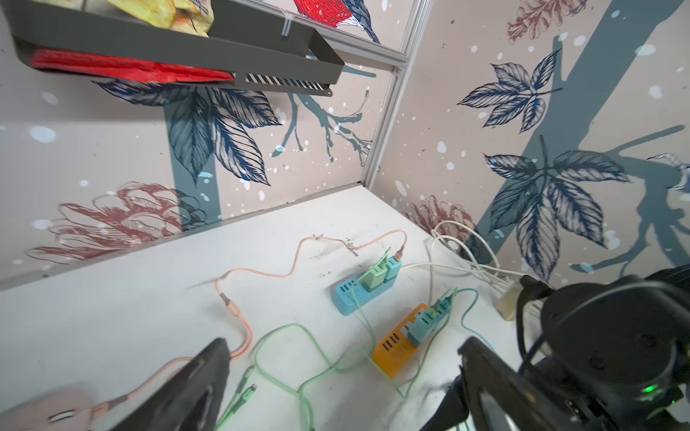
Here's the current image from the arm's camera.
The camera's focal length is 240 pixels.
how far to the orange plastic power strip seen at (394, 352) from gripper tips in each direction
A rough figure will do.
right: 0.09 metres, down: 0.30 metres, forward: 0.20 metres
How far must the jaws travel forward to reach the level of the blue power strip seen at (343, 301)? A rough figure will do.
0.28 metres
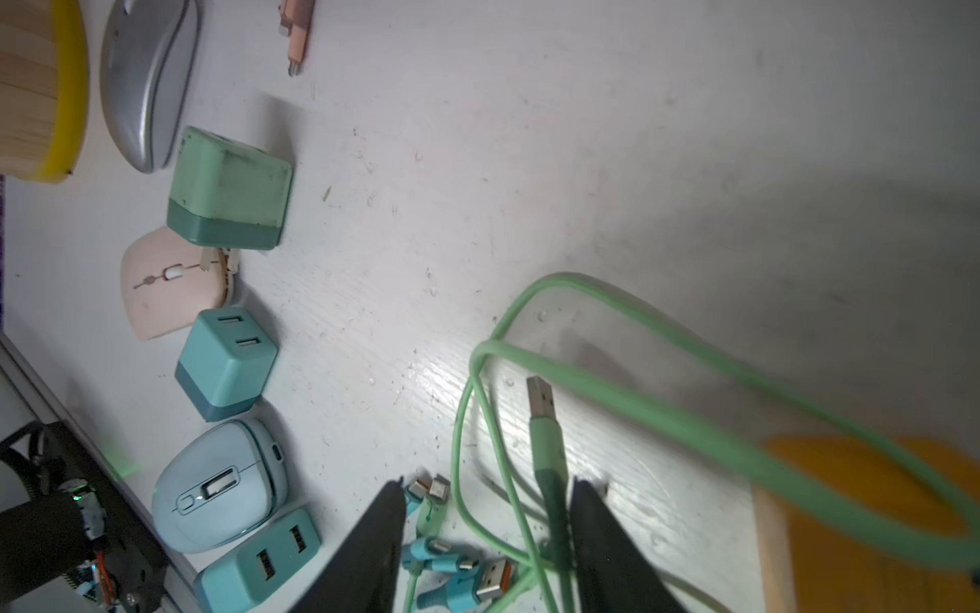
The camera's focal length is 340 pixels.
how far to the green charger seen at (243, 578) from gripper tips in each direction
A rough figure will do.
left: 0.12 metres, down: 0.09 metres, forward: 0.03 metres
